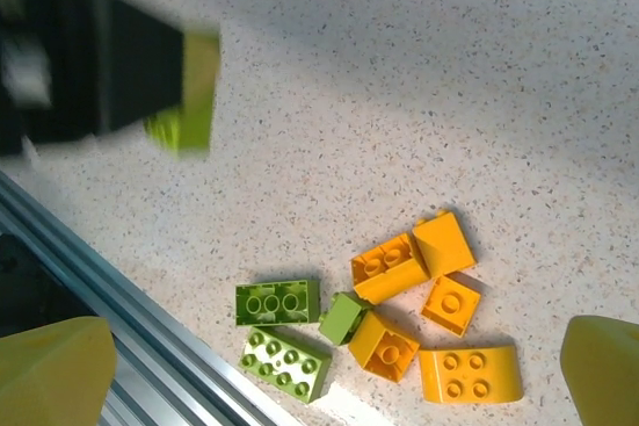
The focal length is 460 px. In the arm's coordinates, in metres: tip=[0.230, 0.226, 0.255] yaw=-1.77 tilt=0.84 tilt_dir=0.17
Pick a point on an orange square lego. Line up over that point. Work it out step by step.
Orange square lego: at (450, 305)
Where the gripper would land: (469, 322)
Gap right in the picture ≈ -0.012 m
Gap up in the picture ≈ 0.011 m
Picture right, in the arm's axes = (cos(yaw), sin(yaw)) = (cos(-1.77), sin(-1.77)) = (-0.198, -0.980)
Picture up, in the arm's axes = (-sin(yaw), cos(yaw)) = (0.980, -0.198)
Move = gap right · picture right + gap up · picture up = -0.012 · (-0.198, -0.980) + 0.011 · (0.980, -0.198) = (0.013, 0.010) m
Goal = tip + move = (0.230, 0.226) + (0.013, 0.010) = (0.243, 0.236) m
Distance to move = √(0.013² + 0.010²) = 0.016 m
Lined up before the move (within 0.02 m)? 0.016 < 0.02, so yes
